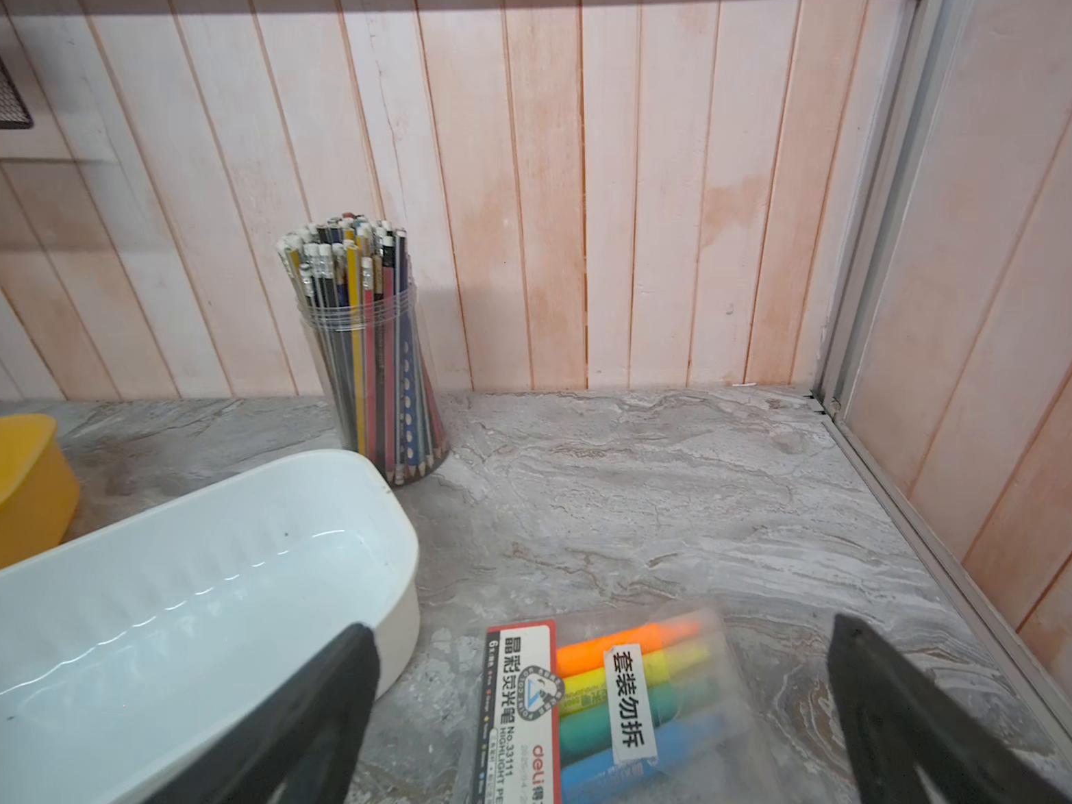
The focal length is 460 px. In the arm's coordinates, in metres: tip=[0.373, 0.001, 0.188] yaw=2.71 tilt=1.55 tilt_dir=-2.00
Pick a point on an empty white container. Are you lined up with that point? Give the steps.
Empty white container: at (148, 623)
Spot straight below the gripper: below the picture
Offset right in the picture ~ -0.272 m
Offset up in the picture ~ 0.126 m
Picture right, in the arm's axes = (cos(yaw), sin(yaw)) = (cos(2.71), sin(2.71)) = (-0.908, 0.418)
Picture up, in the arm's axes = (-sin(yaw), cos(yaw)) = (-0.418, -0.908)
Move = offset right * picture right + offset up * picture up = -0.272 * (-0.908, 0.418) + 0.126 * (-0.418, -0.908) = (0.194, -0.228) m
Target = tip + move = (0.373, 0.001) + (0.194, -0.228) = (0.567, -0.227) m
Length of the move = sqrt(0.194**2 + (-0.228)**2) = 0.299 m
Lined up (within 0.02 m)? 0.299 >= 0.02, so no
